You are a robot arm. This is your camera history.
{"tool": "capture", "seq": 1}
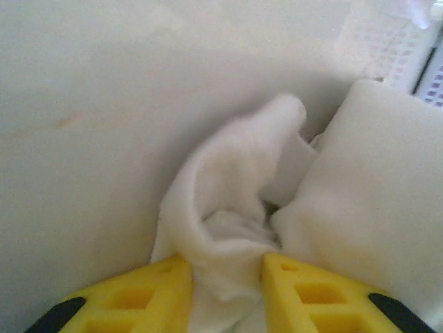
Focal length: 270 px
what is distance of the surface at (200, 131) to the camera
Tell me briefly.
About 3.0 inches.

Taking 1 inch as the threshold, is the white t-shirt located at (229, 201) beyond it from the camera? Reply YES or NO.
YES

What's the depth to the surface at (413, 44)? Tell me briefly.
It's about 9.4 inches away.

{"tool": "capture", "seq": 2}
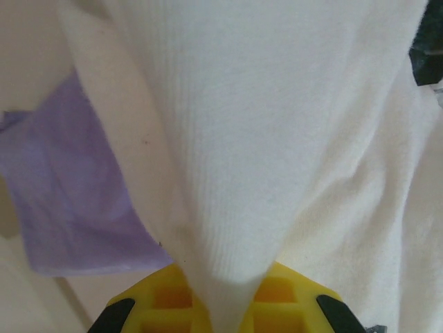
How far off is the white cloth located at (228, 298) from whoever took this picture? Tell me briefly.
About 2.5 inches.

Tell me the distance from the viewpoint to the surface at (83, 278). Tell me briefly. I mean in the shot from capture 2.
Its depth is about 14.8 inches.

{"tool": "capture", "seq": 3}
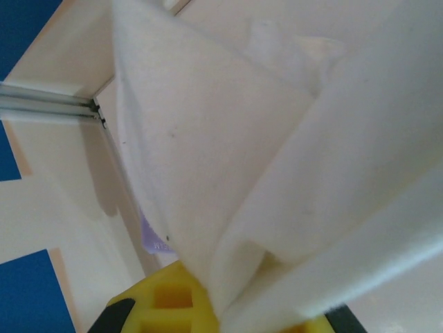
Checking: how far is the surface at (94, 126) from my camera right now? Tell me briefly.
Approximately 20.9 inches.

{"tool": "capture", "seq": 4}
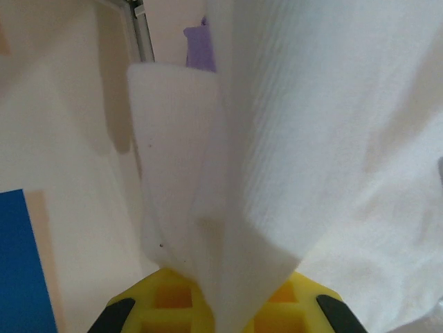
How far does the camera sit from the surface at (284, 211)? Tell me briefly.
Looks like 2.4 inches.

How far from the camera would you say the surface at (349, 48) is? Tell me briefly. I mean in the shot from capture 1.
The surface at (349, 48) sits about 5.2 inches away.

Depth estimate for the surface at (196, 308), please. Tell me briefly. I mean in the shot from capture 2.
Somewhere near 2.4 inches.

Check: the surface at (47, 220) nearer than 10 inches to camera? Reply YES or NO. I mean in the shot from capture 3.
NO

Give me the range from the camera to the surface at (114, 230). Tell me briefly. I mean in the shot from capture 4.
I'd say 11.7 inches.

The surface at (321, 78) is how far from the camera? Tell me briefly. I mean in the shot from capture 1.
Around 4.8 inches.

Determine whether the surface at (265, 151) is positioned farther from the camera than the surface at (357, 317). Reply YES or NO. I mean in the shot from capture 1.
YES

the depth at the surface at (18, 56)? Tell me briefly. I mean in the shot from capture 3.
14.5 inches from the camera.

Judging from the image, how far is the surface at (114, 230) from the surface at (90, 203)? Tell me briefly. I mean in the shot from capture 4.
Looks like 1.7 inches.

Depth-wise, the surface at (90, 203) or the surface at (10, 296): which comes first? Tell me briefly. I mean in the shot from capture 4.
the surface at (10, 296)

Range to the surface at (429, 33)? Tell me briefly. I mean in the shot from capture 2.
Depth: 5.9 inches.

